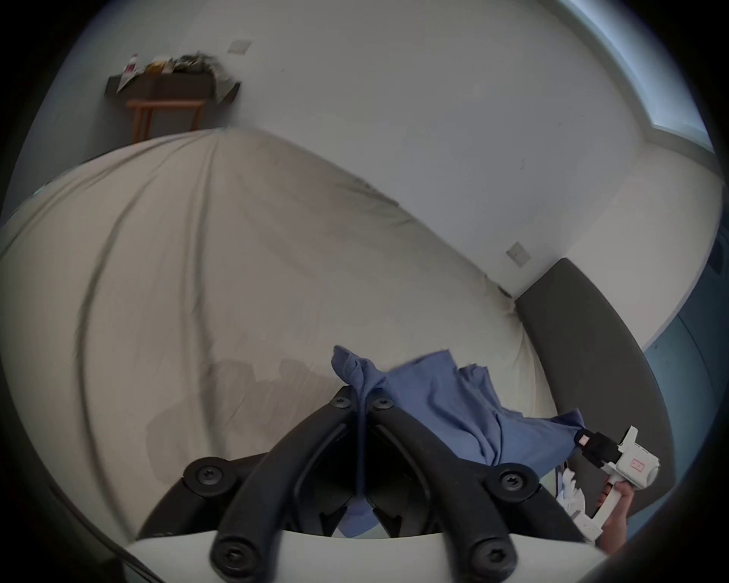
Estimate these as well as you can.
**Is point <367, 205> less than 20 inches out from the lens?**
no

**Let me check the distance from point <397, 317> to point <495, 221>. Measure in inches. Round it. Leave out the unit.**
40

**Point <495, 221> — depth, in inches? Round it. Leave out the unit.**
41

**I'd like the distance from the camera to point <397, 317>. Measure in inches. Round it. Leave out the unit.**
18

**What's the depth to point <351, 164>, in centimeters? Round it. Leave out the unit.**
103

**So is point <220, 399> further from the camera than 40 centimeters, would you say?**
no

